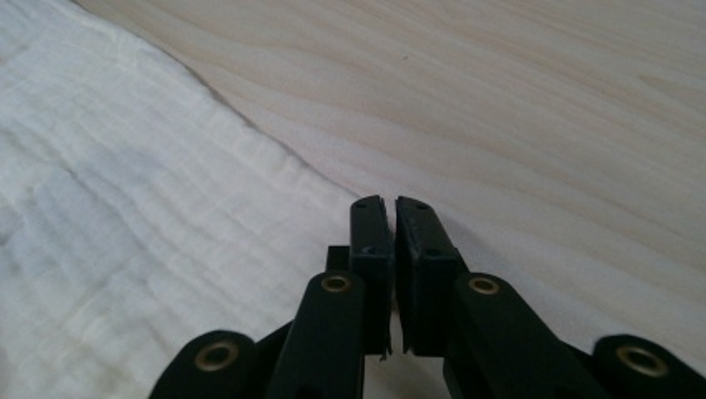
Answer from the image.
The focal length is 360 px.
[request] Is the spot at x=263, y=173 further away from the camera than the spot at x=19, y=59? Reply YES or NO.
[reply] NO
[request] Is the spot at x=405, y=331 further away from the camera than the spot at x=187, y=206? Reply YES or NO.
[reply] NO
[request] What's the distance between the spot at x=263, y=173 and the spot at x=405, y=331?
[reply] 7.8 centimeters
[request] what depth is the spot at x=303, y=258 at
[reply] 11.8 centimeters
[request] How much distance separates the camera from the spot at x=190, y=167?
[reply] 13.5 centimeters
[request] Please tell me the depth of the spot at x=25, y=333 as seen from the camera.
[reply] 11.5 centimeters
[request] What's the distance between the spot at x=187, y=206 and the spot at x=190, y=167?
[reply] 1.6 centimeters
